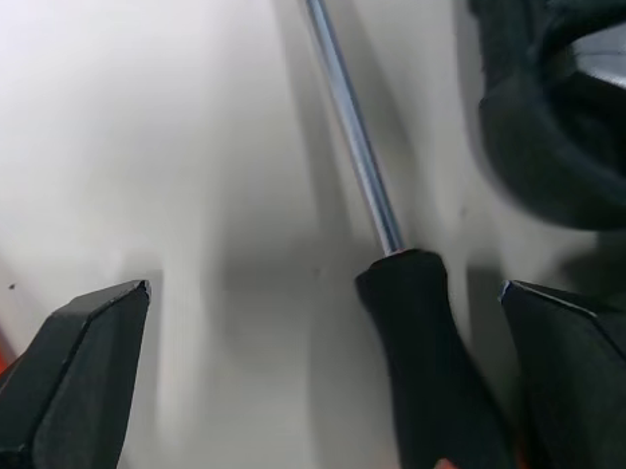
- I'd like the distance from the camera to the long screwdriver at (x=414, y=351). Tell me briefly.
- 92mm, roughly.
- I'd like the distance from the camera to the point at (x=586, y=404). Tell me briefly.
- Estimated at 74mm.
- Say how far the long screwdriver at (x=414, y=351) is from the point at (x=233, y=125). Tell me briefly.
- Estimated: 59mm.
